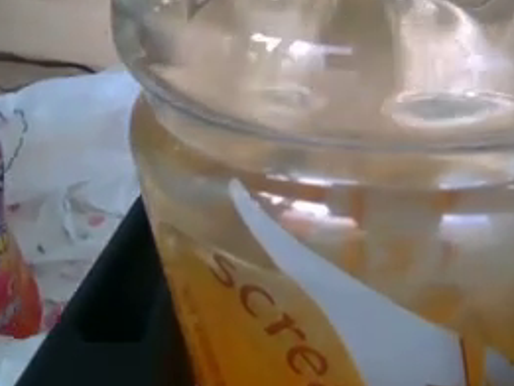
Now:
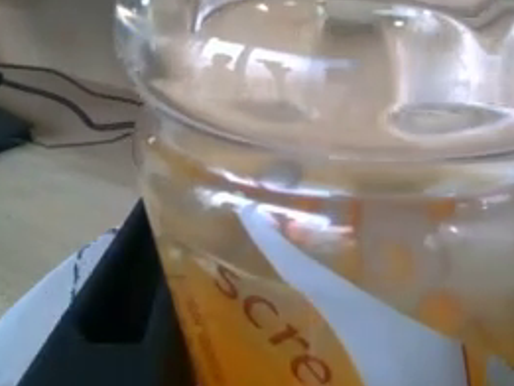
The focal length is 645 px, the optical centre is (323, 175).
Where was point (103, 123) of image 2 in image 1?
out of view
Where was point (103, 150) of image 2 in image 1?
out of view
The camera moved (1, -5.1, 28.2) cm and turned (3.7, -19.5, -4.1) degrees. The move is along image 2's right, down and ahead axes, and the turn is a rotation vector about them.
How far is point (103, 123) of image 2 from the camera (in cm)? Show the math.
Match in image 1: out of view, so can't triangulate
Depth: about 60.3 cm
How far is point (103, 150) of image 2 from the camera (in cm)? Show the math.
Match in image 1: out of view, so can't triangulate
Depth: about 54.7 cm
